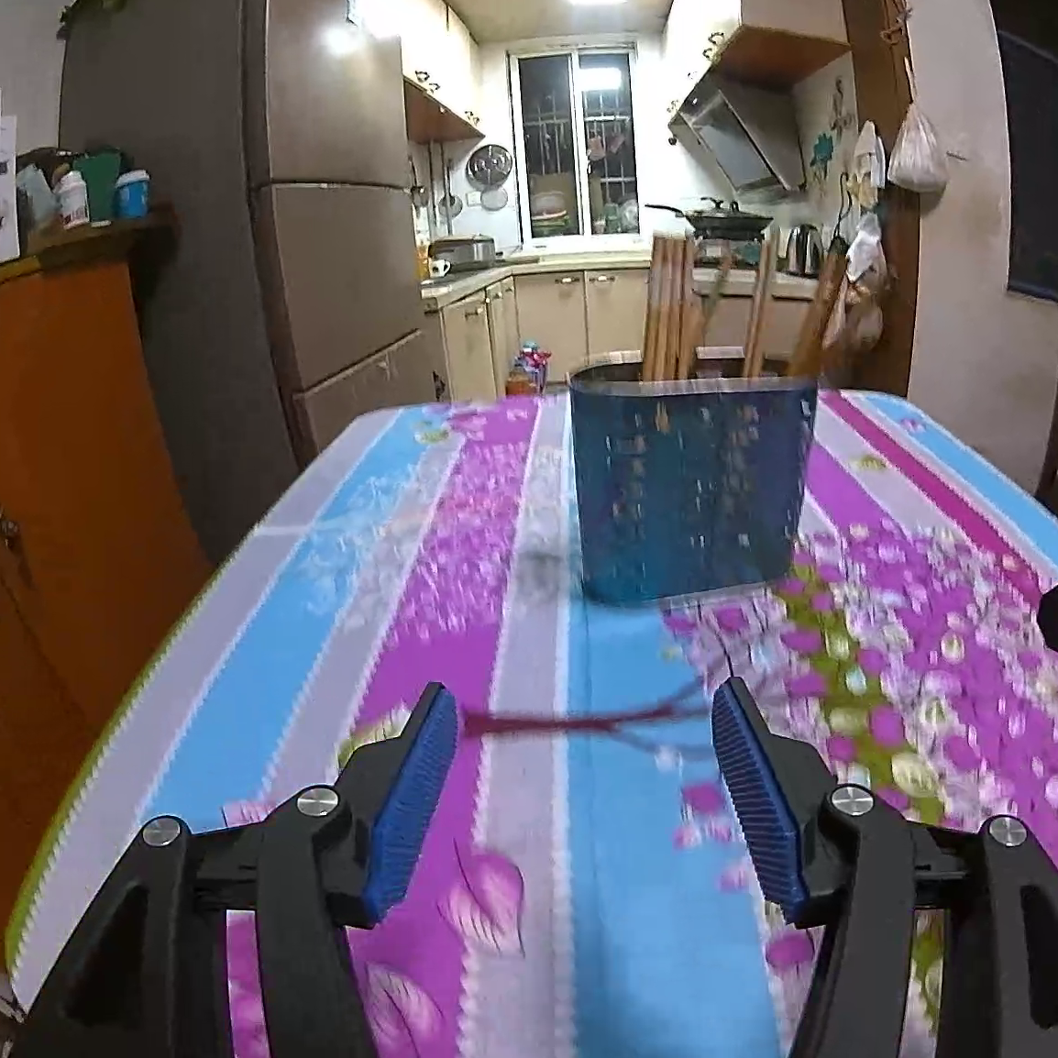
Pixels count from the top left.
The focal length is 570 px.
1. Suppose a robot drags the blue perforated utensil holder at (688, 474) a little to the left. Relative to the image, is that toward the centre or away from the centre?
toward the centre
2. Which way must the camera pan, left or right, for the tall fridge at (332, 300) to arrive at the middle of the frame?
left
